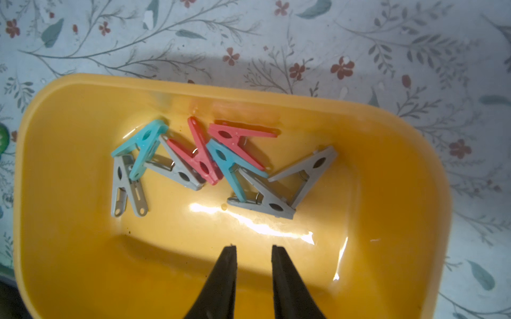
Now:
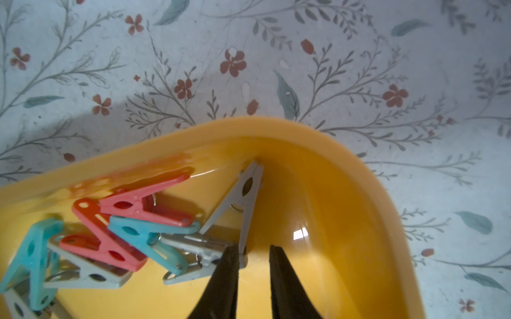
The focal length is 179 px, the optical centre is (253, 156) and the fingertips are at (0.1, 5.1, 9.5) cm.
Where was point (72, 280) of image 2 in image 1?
[166, 170]
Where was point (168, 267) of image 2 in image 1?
[236, 192]
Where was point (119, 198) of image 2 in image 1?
[223, 128]
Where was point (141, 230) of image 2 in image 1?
[228, 158]
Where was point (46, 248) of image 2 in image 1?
[157, 139]
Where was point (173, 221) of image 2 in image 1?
[253, 162]
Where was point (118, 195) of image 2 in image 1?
[223, 126]
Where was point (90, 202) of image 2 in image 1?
[197, 122]
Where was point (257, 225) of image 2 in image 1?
[308, 196]
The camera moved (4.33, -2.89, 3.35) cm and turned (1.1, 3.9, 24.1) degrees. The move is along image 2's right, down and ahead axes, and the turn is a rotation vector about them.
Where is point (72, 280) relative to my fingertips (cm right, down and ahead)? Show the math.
Match in image 1: (166, 170)
Lens distortion: small
Without the rotation = (166, 170) rotated by (-1.1, -3.9, -24.1) degrees = (165, 212)
Parallax in x = 165 - 72 = 93 px
Pixels from centre = 165 - 253 = -88 px
Depth = (focal length * move right - pixels from centre * move ahead) / parallax = (179 * 4.33 - (-88) * 3.35) / 93 = (775.07 - (-294.8)) / 93 = 1069.87 / 93 = 11.5 cm
Right of the camera: about -11.6 cm
Down from the camera: about 7.5 cm
From the fingertips = (right, down, depth) - fingertips = (-11.6, 7.5, 11.5) - (0.1, 5.1, 9.5) = (-11.7, 2.4, 2.0) cm
Between the fingers? no
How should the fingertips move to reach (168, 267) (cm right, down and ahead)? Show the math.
Match in image 1: (236, 192)
Lens distortion: small
Without the rotation = (236, 192) rotated by (-1.1, -3.9, -24.1) degrees = (241, 202)
Parallax in x = 241 - 168 = 73 px
Pixels from centre = 241 - 253 = -12 px
Depth = (focal length * move right - pixels from centre * move ahead) / parallax = (179 * 4.33 - (-12) * 3.35) / 73 = (775.07 - (-40.2)) / 73 = 815.27 / 73 = 11.2 cm
Right of the camera: about -5.3 cm
Down from the camera: about 6.5 cm
From the fingertips = (right, down, depth) - fingertips = (-5.3, 6.5, 11.2) - (0.1, 5.1, 9.5) = (-5.4, 1.4, 1.7) cm
Between the fingers? no
